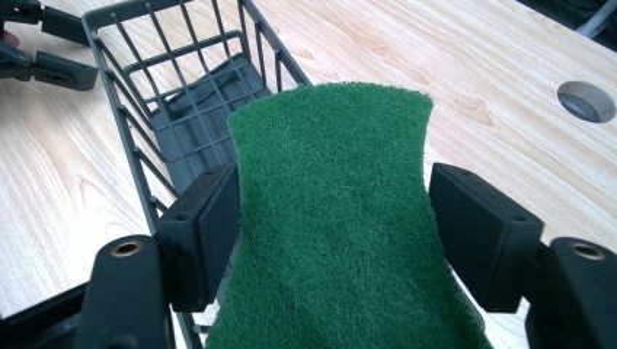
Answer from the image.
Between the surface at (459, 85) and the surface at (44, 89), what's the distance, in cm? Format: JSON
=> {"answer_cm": 37.8}
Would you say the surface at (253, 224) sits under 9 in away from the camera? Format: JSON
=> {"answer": true}
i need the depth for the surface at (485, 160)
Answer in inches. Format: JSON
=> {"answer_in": 10.1}
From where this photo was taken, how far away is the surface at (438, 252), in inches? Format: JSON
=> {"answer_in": 3.4}
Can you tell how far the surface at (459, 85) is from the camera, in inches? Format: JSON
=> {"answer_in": 11.6}
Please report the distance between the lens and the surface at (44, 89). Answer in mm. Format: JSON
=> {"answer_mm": 282}
